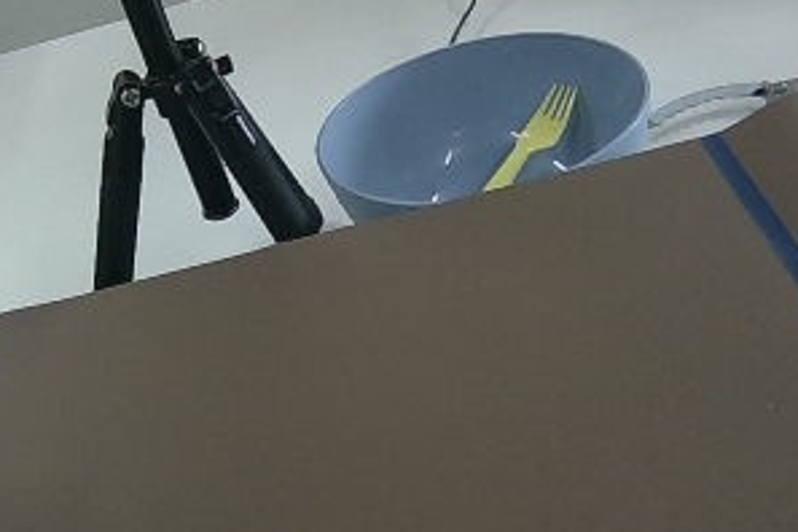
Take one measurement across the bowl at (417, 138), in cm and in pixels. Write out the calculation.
Actual size ≈ 19.6 cm
Edge pixels: (317, 155), (646, 76)
Apparent size = √((646 - 317)² + (155 - 76)²) = 338 px
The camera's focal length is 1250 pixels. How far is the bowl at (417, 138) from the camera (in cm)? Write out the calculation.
Depth = focal length · actual size / apparent size = 1250 · 19.6 / 338 = 72.5 cm
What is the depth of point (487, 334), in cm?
55.3
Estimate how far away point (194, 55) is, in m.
0.69
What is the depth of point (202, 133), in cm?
70.1
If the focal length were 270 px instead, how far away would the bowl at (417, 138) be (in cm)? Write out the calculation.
Depth = focal length · actual size / apparent size = 270 · 19.6 / 338 = 15.7 cm
